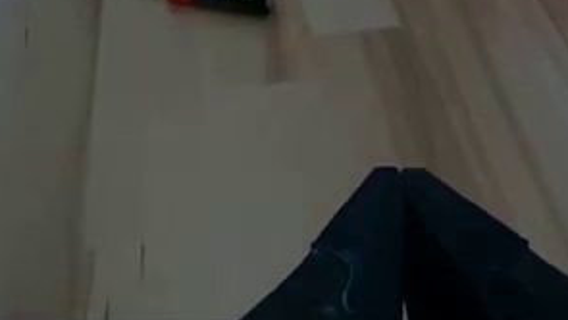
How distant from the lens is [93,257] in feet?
0.70

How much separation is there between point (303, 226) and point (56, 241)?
8.2 cm

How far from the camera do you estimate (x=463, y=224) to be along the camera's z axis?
0.08 metres

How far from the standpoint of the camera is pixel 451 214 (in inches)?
3.33

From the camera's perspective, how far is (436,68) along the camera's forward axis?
0.26 metres

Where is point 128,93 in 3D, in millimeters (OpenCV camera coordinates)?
(-62, -27, 257)

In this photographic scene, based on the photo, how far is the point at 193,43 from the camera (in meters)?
0.27

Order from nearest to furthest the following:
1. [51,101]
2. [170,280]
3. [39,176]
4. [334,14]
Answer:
1. [170,280]
2. [39,176]
3. [51,101]
4. [334,14]

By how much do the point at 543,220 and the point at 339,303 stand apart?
17.2cm

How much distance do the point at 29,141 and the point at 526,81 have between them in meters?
0.20

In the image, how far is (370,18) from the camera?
278mm

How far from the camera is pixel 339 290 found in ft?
0.21

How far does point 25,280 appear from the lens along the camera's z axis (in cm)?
21.0

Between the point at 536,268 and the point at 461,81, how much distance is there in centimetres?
19.5

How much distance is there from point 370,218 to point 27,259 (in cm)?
16.3

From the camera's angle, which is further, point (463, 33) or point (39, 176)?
point (463, 33)

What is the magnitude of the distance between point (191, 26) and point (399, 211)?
0.695 ft

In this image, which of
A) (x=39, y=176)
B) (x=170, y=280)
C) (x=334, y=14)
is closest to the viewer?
(x=170, y=280)

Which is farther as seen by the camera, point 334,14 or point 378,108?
point 334,14

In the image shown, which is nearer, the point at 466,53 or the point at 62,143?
the point at 62,143

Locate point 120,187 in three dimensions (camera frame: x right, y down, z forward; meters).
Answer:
(-0.057, 0.009, 0.229)

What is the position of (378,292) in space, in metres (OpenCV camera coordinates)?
(0.010, 0.013, 0.065)

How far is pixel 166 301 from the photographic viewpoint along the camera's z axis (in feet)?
0.67
